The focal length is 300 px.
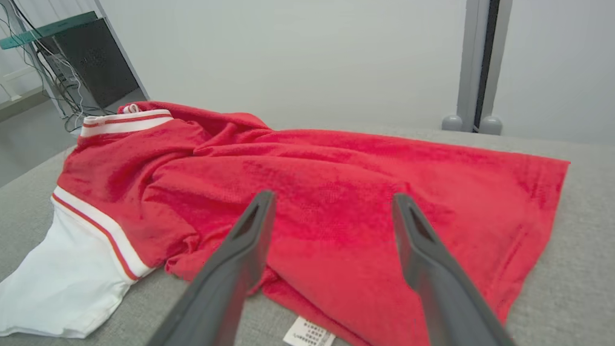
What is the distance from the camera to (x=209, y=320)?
0.207 feet

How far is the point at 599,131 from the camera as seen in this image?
448 millimetres

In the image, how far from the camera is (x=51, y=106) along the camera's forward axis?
2.324m

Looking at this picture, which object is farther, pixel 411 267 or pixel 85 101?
pixel 85 101

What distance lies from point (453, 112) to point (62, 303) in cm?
61.2

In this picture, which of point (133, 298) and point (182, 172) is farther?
point (182, 172)

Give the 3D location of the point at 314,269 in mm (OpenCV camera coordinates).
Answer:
(4, 53, 161)

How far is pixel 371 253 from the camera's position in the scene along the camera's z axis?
16.4 cm

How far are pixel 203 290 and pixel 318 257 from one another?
107mm

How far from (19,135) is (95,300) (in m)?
2.460

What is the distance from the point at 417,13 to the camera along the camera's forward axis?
496 millimetres

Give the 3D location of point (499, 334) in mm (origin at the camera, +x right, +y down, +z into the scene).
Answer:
(40, 34, 56)

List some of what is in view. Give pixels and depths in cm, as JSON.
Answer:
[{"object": "dark equipment box", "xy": [94, 58], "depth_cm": 188.8}, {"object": "shelf", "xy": [48, 31], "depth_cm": 163.9}]

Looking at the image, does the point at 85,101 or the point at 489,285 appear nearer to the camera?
the point at 489,285

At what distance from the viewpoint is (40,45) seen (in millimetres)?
1718

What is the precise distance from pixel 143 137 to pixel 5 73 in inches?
90.99

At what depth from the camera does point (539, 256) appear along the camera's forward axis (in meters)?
0.149

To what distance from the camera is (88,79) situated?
1850mm
